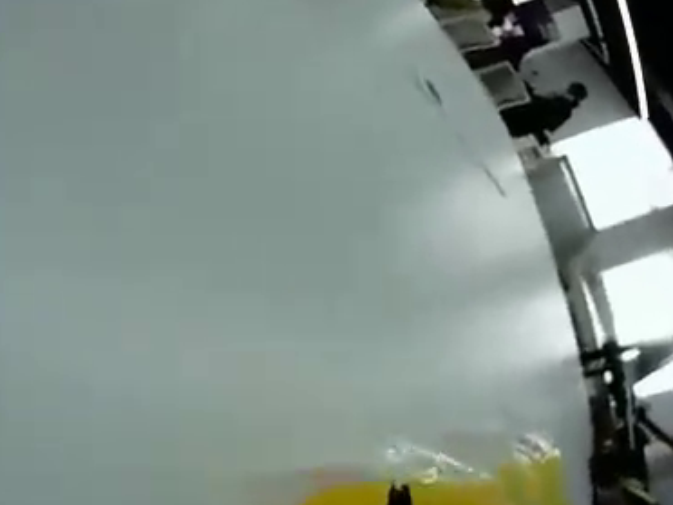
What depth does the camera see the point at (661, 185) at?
3697mm.
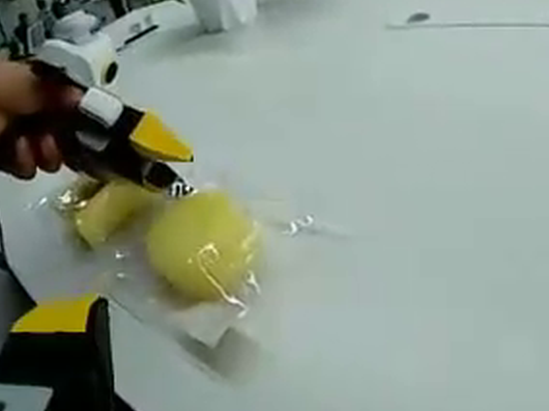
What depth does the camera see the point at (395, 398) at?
189mm.
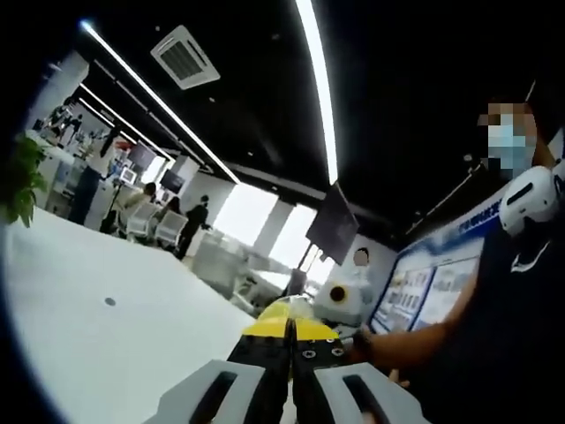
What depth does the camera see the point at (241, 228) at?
5382mm.
